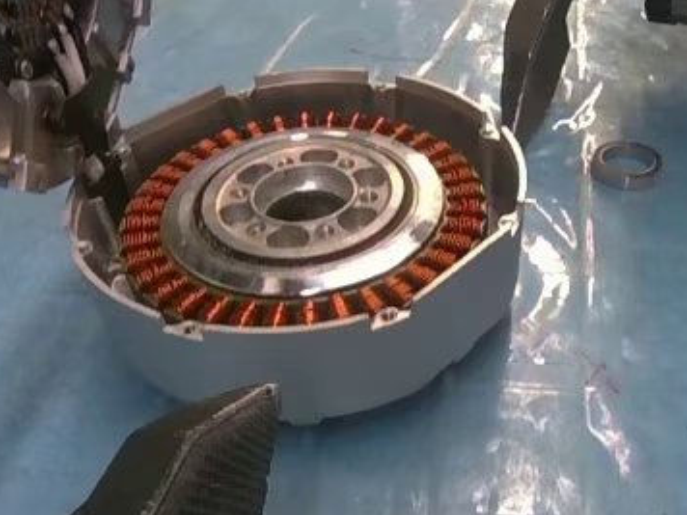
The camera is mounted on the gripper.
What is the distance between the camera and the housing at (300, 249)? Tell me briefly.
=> The distance from the camera to the housing at (300, 249) is 14.9 centimeters.
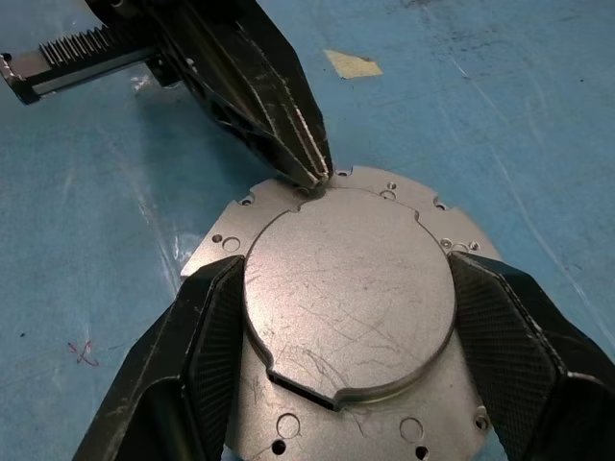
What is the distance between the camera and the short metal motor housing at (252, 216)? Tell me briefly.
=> The distance from the camera to the short metal motor housing at (252, 216) is 11.5 centimeters.
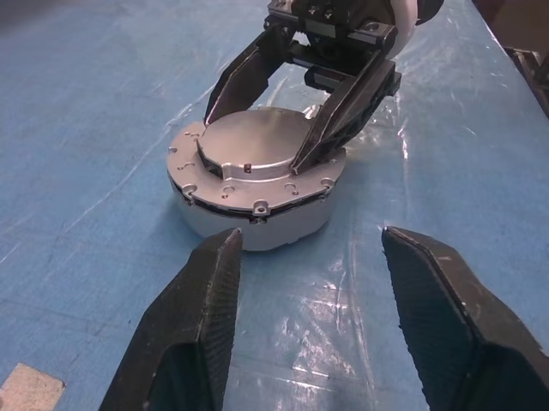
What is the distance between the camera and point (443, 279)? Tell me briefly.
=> The distance from the camera to point (443, 279) is 7.1 centimeters.
